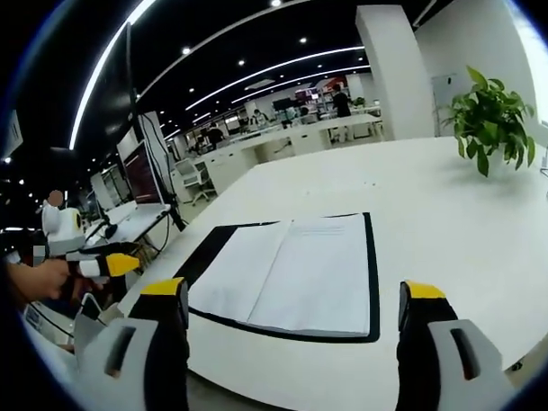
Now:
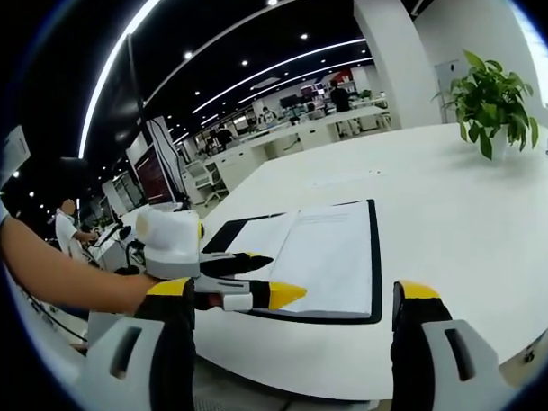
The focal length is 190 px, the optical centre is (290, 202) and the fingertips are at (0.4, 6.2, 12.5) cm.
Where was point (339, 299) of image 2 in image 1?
[336, 317]
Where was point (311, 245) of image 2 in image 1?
[306, 258]
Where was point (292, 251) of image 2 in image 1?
[286, 263]
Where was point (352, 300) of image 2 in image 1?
[350, 319]
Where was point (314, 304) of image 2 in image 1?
[310, 322]
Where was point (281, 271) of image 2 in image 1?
[274, 284]
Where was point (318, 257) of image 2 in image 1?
[314, 272]
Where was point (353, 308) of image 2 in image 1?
[350, 327]
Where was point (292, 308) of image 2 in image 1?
[288, 325]
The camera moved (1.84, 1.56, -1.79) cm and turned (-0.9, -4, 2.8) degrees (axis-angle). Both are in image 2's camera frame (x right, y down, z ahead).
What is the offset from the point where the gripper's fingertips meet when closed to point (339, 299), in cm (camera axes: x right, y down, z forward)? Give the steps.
Same point in image 1: (336, 317)
Lens distortion: too large to triangulate
Depth: about 24.3 cm
Right of the camera: about 7.1 cm
Down from the camera: about 14.0 cm
Offset = (right, down, depth) - fingertips = (7.1, 14.0, 24.3) - (0.4, 6.2, 12.5) = (6.7, 7.8, 11.8) cm
Is that point where the fingertips would close? no
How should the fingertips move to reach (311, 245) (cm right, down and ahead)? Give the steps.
Same point in image 1: (306, 258)
Lens distortion: small
With the camera's turn undone = (306, 258) rotated by (0.9, 4, -2.8) degrees = (322, 254)
Disparity in x = 322 - 311 = 11 px
Pixels from centre = 322 - 290 = 32 px
Depth = (focal length * move right - pixels from centre * move ahead) / disparity = (190 * 1.84 - 32 * (-1.79)) / 11 = (349.6 - (-57.28)) / 11 = 406.88 / 11 = 37.0 cm
Right of the camera: about 4.3 cm
Down from the camera: about 8.5 cm
Offset = (right, down, depth) - fingertips = (4.3, 8.5, 37.0) - (0.4, 6.2, 12.5) = (3.9, 2.3, 24.5) cm
Is that point where the fingertips would close? no
